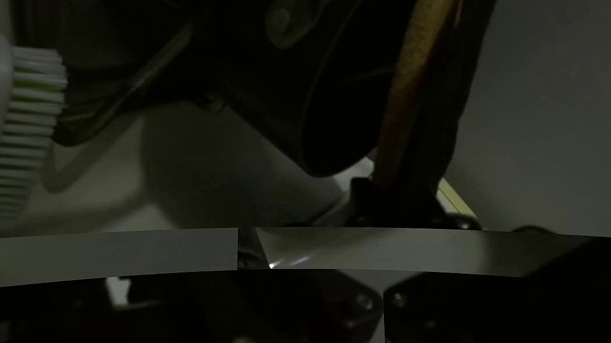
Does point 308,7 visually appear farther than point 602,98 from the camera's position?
No

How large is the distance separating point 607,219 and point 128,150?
0.364 m

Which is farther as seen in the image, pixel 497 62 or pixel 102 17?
pixel 497 62

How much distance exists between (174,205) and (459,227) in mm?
213

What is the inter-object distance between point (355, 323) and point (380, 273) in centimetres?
1.4

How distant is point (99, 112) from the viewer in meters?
0.237

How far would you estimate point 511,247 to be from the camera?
11.6cm

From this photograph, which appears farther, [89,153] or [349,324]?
[89,153]

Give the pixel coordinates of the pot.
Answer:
(260, 85)

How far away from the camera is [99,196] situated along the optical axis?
265 mm

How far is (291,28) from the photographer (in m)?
0.179

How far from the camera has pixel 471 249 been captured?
0.365ft

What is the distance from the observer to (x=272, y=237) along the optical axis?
4.64 inches

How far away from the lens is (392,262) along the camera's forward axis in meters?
0.106

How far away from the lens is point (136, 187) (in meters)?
0.278

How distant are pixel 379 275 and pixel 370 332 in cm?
1.7

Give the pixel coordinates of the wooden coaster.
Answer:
[420, 39]

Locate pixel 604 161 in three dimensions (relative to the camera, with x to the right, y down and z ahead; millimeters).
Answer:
(232, -8, 328)

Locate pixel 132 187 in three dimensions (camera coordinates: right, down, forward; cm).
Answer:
(-11.2, 1.0, 27.7)
